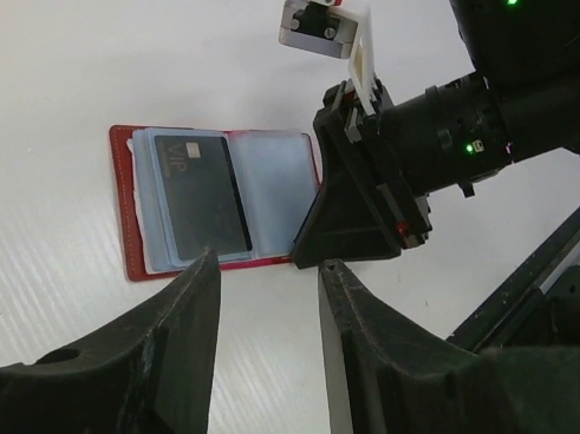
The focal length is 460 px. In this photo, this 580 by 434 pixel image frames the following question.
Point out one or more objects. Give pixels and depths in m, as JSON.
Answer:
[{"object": "card holder", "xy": [128, 232], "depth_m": 0.285}]

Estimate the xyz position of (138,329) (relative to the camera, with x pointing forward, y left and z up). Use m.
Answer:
(0.088, 0.029, -0.022)

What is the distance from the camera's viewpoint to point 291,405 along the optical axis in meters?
0.309

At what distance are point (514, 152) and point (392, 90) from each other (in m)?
0.253

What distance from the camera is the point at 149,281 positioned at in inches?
11.17

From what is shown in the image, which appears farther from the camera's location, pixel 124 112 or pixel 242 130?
pixel 242 130

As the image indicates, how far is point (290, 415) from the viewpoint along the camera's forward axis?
0.307 metres

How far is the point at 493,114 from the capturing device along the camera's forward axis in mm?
235

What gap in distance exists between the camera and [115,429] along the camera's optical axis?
6.1 cm

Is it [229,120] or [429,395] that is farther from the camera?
[229,120]

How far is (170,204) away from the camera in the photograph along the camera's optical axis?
292 mm

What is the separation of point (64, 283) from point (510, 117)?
25.4 centimetres

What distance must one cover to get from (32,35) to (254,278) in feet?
0.700

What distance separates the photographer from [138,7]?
340mm

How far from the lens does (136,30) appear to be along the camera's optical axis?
1.091ft

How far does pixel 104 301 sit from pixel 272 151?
0.165 meters

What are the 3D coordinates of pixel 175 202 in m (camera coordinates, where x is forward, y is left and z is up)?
(0.294, 0.073, 0.009)

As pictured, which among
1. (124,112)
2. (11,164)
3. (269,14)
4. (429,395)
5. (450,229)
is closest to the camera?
(429,395)
